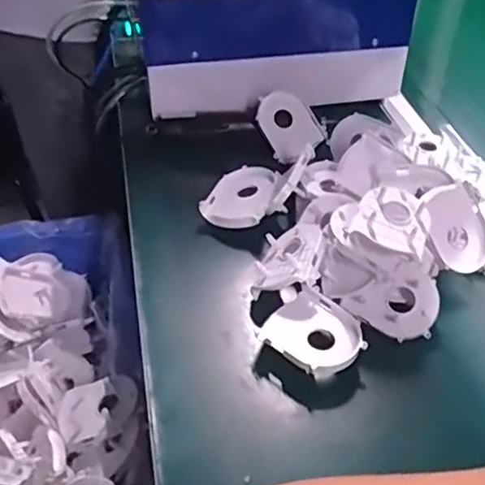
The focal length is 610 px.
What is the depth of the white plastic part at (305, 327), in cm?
51.7
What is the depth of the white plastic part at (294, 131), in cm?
72.3
